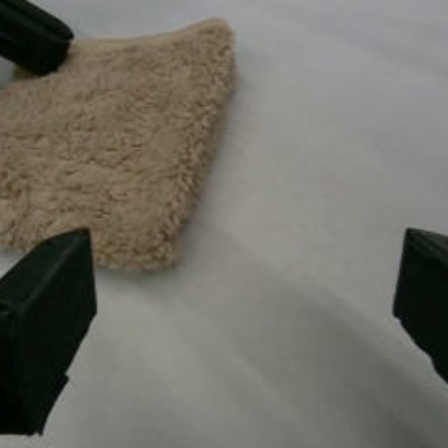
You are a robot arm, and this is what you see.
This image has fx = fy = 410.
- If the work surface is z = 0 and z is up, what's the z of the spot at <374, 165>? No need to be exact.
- 0 centimetres
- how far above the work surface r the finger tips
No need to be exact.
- 4 centimetres
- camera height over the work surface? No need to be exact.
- 13 centimetres
